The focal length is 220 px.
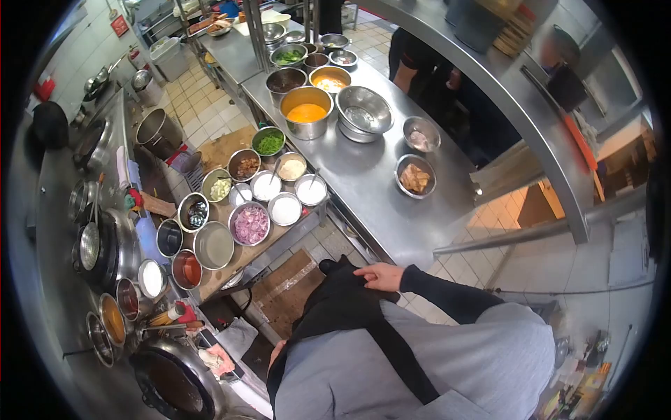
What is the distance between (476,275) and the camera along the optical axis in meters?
1.540

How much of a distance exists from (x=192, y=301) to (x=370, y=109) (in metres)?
1.105

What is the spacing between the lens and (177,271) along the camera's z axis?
0.683 metres

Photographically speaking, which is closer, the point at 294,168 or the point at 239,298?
the point at 294,168

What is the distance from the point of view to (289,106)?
80.1 cm

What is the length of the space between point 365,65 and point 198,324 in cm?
165.9

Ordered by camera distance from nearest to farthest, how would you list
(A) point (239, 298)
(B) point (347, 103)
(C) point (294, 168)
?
(B) point (347, 103) < (C) point (294, 168) < (A) point (239, 298)

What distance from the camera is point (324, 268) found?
1426 millimetres

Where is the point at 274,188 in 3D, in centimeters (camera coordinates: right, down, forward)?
(-22.9, -8.1, 79.0)

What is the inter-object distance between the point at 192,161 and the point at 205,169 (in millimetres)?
217

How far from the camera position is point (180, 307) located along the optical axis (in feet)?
2.075

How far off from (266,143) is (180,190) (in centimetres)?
120.9

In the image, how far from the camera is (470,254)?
64.17 inches

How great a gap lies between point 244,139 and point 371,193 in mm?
1406

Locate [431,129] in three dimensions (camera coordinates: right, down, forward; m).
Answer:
(0.403, -0.333, 0.789)

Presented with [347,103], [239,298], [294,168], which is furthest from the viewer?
[239,298]

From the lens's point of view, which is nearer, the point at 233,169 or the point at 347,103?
the point at 347,103

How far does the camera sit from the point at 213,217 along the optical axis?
2.715 feet

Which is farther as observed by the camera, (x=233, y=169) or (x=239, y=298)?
(x=239, y=298)

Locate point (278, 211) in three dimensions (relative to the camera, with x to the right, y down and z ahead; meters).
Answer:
(-0.215, 0.006, 0.789)

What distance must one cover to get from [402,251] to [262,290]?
109.0cm

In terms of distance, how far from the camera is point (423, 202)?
2.607 feet

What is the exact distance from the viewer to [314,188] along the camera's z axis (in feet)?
2.707
